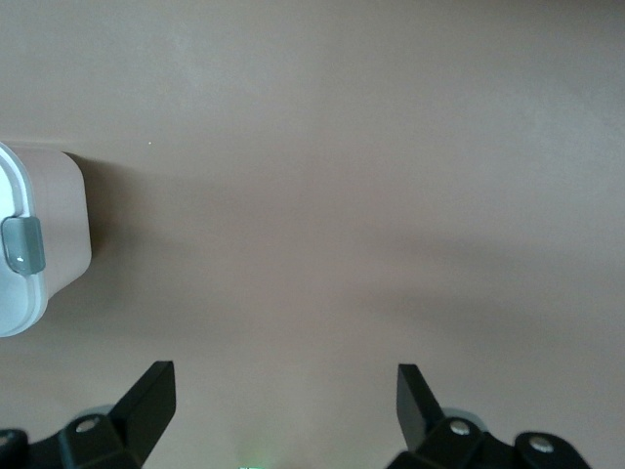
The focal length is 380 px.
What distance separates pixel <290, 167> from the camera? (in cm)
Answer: Roughly 52.8cm.
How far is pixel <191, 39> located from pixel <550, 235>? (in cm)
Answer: Close to 56.1cm.
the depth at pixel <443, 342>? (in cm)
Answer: Around 58.3cm.
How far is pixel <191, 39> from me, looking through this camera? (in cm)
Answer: 49.3cm, roughly.
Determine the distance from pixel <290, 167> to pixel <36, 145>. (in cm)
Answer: Best guess: 36.9cm.
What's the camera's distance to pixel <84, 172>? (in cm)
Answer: Somewhere near 54.5cm.
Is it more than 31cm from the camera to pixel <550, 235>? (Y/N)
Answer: Y
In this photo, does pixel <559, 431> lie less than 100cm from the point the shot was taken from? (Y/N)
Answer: Y
